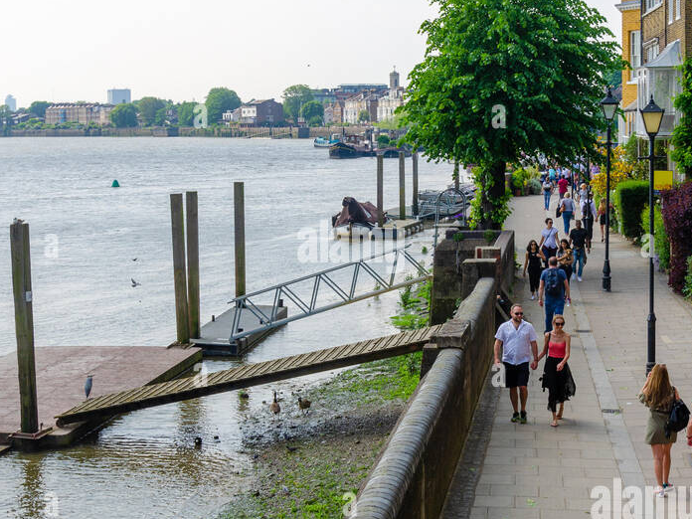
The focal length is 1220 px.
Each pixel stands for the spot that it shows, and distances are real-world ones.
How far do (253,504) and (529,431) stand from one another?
4420 mm

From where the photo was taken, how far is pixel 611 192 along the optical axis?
48.5 meters

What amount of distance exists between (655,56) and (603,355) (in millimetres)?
39872

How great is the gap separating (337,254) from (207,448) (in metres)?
38.6

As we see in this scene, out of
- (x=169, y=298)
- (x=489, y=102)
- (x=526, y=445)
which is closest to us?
(x=526, y=445)

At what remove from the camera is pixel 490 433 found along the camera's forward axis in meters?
16.6

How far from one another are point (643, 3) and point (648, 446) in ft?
171

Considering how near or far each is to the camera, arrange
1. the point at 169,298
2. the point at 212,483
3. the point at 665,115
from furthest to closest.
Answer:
the point at 665,115 > the point at 169,298 > the point at 212,483

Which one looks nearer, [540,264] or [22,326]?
[22,326]

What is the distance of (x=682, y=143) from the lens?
46935mm

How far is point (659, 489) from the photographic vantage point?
1361 cm

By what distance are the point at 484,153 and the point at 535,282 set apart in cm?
744

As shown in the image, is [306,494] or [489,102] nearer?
[306,494]

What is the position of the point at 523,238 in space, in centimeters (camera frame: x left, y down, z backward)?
(-648, -78, -4454)

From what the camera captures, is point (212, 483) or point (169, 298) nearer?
point (212, 483)

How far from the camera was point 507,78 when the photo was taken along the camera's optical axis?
33.4 m

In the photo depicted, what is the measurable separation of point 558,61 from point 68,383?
16.3 meters

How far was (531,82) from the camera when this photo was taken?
33630mm

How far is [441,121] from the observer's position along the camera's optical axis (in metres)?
34.1

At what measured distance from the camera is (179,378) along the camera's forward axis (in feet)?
90.4

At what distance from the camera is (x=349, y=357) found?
22.3 m

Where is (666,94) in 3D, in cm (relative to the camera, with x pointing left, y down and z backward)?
(-1383, -709, -5279)

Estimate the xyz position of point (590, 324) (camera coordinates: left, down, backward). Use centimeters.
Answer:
(-519, 139, -2589)
